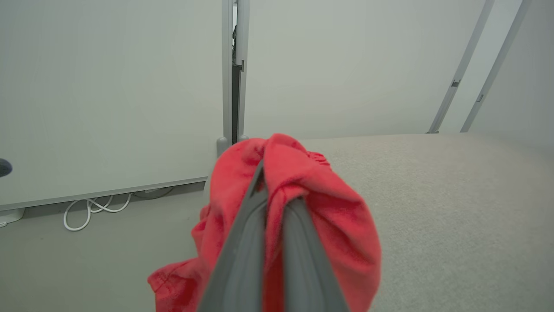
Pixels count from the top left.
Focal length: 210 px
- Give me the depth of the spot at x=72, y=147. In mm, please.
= 597
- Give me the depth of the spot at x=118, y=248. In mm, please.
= 611
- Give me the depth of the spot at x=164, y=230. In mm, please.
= 685
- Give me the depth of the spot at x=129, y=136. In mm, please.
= 644
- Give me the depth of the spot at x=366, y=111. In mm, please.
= 935
